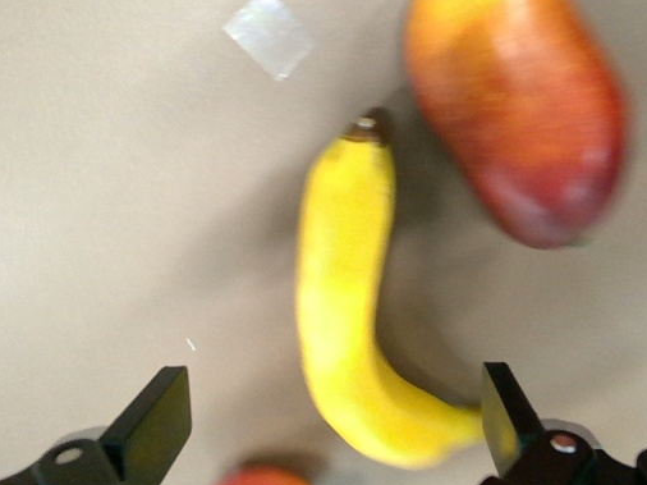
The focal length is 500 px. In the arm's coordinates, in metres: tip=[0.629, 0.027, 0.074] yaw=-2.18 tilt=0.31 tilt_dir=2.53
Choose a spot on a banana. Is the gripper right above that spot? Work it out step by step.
Banana: pixel (342, 261)
Going straight down, the gripper lands at: (343, 302)
Error right in the picture ≈ 0.000 m
Error up in the picture ≈ 0.019 m
Picture right, in the arm's axes = (cos(yaw), sin(yaw)) = (cos(-2.18), sin(-2.18)) = (-0.572, -0.820)
Picture up, in the arm's axes = (-sin(yaw), cos(yaw)) = (0.820, -0.572)
Move = error right × picture right + error up × picture up = 0.000 × (-0.572, -0.820) + 0.019 × (0.820, -0.572) = (0.016, -0.011) m
New position = tip + move = (0.629, 0.027) + (0.016, -0.011) = (0.645, 0.016) m
Length of the move = √(0.016² + (-0.011)²) = 0.019 m
Lined up (within 0.02 m)? 0.019 < 0.02, so yes
